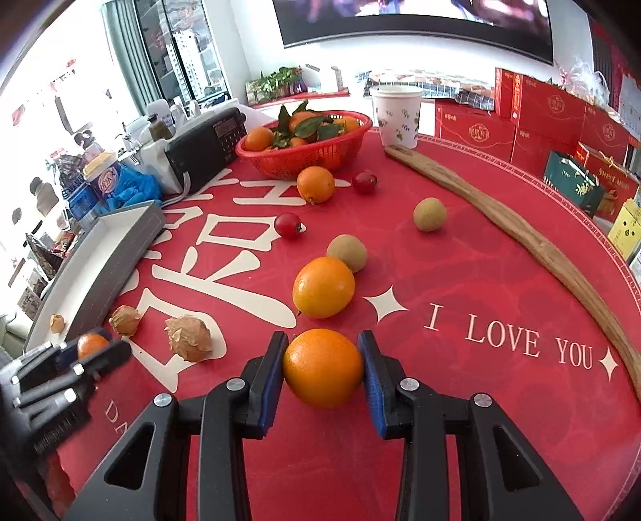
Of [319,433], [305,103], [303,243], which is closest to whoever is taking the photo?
[319,433]

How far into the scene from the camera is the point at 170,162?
0.276 meters

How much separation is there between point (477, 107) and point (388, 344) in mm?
1492

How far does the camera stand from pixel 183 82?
58.97 inches

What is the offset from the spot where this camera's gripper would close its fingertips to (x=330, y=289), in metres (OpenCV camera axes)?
(0.003, -0.028, 0.005)

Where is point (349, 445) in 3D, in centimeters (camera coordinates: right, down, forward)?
(1.3, 8.5, 10.1)

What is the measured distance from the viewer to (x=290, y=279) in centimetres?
17.8

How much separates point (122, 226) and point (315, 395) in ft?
1.345

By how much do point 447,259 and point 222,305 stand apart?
0.556 ft

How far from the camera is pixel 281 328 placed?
0.501ft

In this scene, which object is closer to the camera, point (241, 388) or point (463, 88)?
point (241, 388)

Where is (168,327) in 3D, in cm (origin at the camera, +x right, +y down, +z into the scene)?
(-9.6, 3.3, 13.0)

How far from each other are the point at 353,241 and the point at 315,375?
0.094 metres

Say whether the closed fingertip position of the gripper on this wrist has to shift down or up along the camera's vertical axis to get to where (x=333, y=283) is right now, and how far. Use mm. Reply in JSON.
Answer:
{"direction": "up", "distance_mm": 31}

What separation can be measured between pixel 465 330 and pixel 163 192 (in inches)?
17.22

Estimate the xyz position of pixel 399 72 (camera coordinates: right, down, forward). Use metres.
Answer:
(0.447, -1.184, 1.038)

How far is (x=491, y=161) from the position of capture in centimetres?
25.2

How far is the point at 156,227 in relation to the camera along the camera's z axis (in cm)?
25.3

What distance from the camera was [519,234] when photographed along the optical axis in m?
0.156

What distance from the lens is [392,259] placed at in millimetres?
173

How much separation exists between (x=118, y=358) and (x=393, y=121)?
1.211 ft

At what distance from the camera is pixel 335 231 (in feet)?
0.666

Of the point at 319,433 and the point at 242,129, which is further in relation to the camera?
the point at 242,129

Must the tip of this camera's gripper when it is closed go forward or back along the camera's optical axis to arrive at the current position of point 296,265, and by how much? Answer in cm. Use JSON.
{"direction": "forward", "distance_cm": 5.6}

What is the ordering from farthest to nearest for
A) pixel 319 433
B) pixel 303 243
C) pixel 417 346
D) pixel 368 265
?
1. pixel 303 243
2. pixel 368 265
3. pixel 417 346
4. pixel 319 433

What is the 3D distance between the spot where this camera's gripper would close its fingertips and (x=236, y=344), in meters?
0.062

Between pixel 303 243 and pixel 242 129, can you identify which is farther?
pixel 242 129
